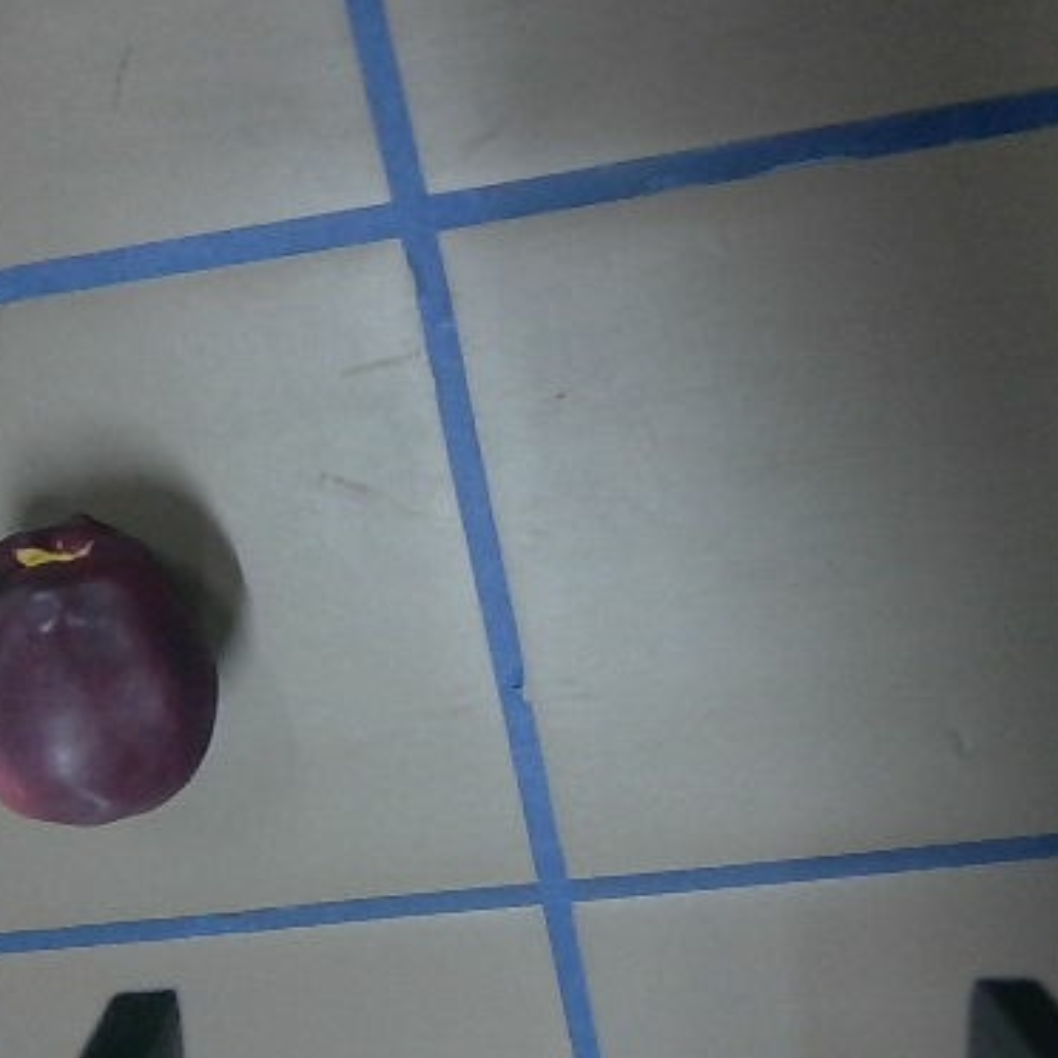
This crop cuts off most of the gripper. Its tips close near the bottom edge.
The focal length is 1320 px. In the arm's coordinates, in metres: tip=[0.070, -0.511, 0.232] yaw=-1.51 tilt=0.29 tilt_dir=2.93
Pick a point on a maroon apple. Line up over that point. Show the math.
Maroon apple: pixel (81, 681)
Where the gripper would land: (576, 415)
Error right in the image ~ -0.136 m
Error up in the image ~ -0.059 m
Image right, in the arm's axes = (cos(yaw), sin(yaw)) = (cos(-1.51), sin(-1.51)) = (0.061, -0.998)
Image up, in the arm's axes = (-sin(yaw), cos(yaw)) = (0.998, 0.061)
Move = error right * image right + error up * image up = -0.136 * (0.061, -0.998) + (-0.059) * (0.998, 0.061) = (-0.067, 0.132) m
Target = tip + move = (0.070, -0.511) + (-0.067, 0.132) = (0.003, -0.379) m
Length of the move = sqrt((-0.067)**2 + 0.132**2) = 0.148 m
Lined up already (within 0.02 m)? 0.148 >= 0.02, so no
